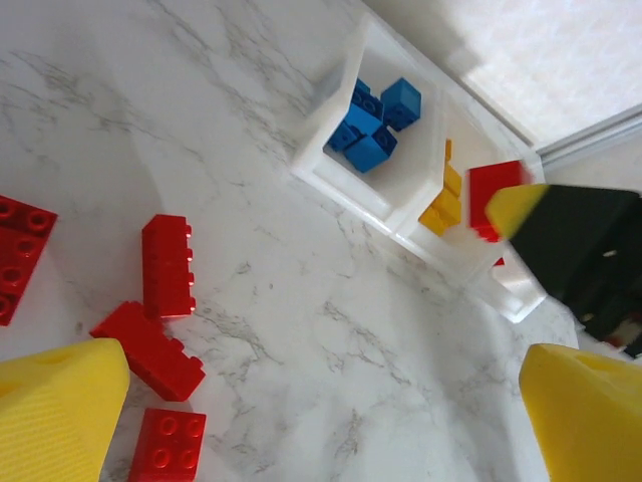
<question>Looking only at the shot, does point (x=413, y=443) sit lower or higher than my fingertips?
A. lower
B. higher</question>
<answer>A</answer>
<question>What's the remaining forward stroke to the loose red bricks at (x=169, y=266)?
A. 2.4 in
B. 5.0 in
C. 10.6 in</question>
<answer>B</answer>
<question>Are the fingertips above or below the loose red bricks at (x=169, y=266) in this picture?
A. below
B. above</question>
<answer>A</answer>
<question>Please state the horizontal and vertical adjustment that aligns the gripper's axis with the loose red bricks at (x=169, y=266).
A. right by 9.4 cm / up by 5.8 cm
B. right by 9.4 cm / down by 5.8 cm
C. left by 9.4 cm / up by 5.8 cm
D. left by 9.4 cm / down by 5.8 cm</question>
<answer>D</answer>
